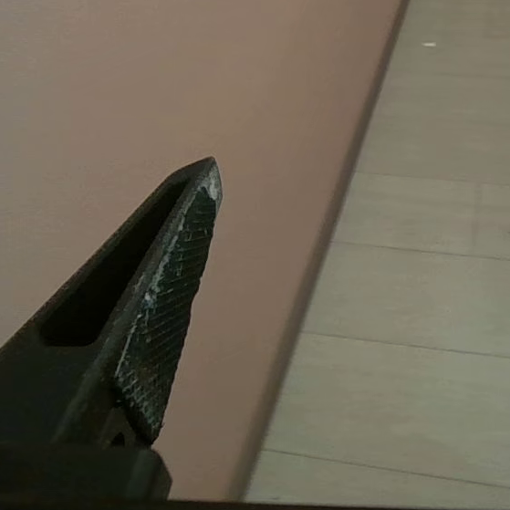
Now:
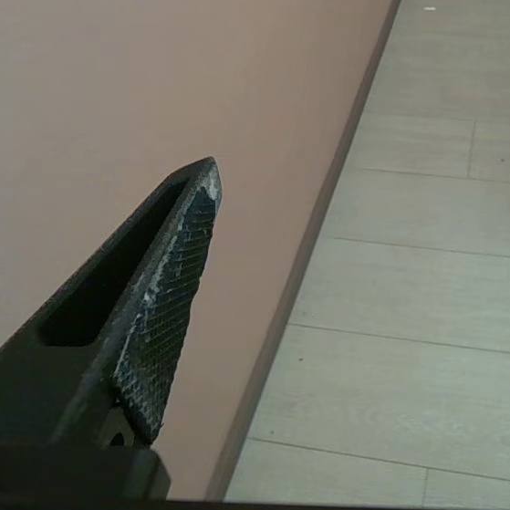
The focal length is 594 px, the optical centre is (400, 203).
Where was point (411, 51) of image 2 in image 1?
[408, 96]
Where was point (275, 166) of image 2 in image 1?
[241, 278]
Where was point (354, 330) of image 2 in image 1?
[339, 457]
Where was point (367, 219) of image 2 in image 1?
[356, 308]
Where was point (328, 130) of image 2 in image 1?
[311, 206]
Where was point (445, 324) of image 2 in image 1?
[447, 449]
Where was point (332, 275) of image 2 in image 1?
[315, 381]
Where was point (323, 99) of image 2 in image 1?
[303, 176]
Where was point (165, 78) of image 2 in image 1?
[62, 244]
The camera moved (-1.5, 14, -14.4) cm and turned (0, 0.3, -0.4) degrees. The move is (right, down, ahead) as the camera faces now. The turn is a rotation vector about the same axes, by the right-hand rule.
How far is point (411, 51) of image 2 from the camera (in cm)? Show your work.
In image 1: (408, 96)
Lens distortion: small
Without the rotation = (408, 96) rotated by (0, -0.3, 0.4) degrees = (406, 96)
Parallax in y = 96 - 51 = 45 px
Pixels from centre = 96 - 203 = -107 px
Depth = (focal length * move down - pixels from centre * move ahead) / parallax = (594 * 14 - (-107) * (-14.4)) / 45 = (8316 - 1540.8) / 45 = 6775.2 / 45 = 150.6 cm
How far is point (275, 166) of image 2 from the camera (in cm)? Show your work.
In image 1: (241, 278)
Lens distortion: small
Without the rotation = (241, 278) rotated by (0, -0.3, 0.4) degrees = (237, 277)
Parallax in y = 277 - 166 = 111 px
Pixels from centre = 277 - 203 = 74 px
Depth = (focal length * move down - pixels from centre * move ahead) / parallax = (594 * 14 - 74 * (-14.4)) / 111 = (8316 - (-1065.6)) / 111 = 9381.6 / 111 = 84.5 cm
